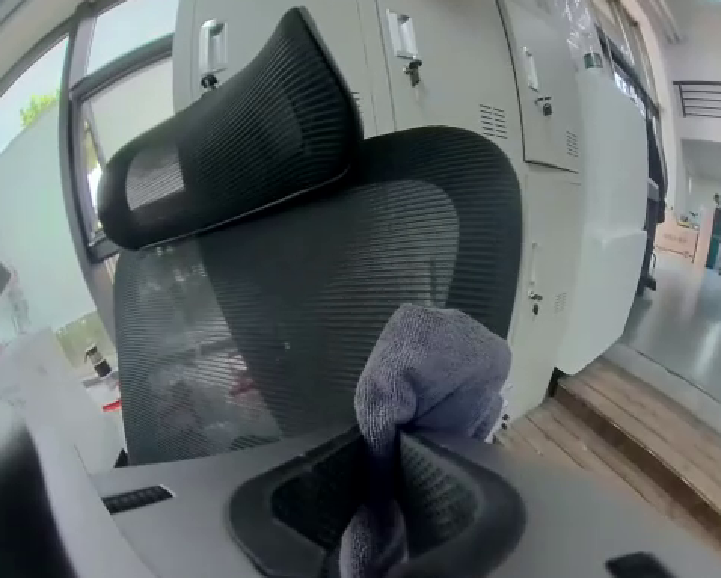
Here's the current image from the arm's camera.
<question>What's the distance between the spot at column 543, row 127 and the grey cloth at pixel column 430, row 364?
1) 64.1 centimeters 2) 35.4 centimeters</question>
<answer>1</answer>
<question>Distance from the spot at column 462, row 332 to the spot at column 380, row 429?
1) 5.5 centimeters 2) 2.7 centimeters</question>
<answer>1</answer>
<question>Which is closer to the camera if you compare the spot at column 543, row 127 and the grey cloth at pixel column 430, row 364?
1) the spot at column 543, row 127 2) the grey cloth at pixel column 430, row 364</question>
<answer>2</answer>
<question>Tell me which of the spot at column 548, row 245 and the spot at column 471, row 341 is more distant from the lens.
1) the spot at column 548, row 245 2) the spot at column 471, row 341</question>
<answer>1</answer>
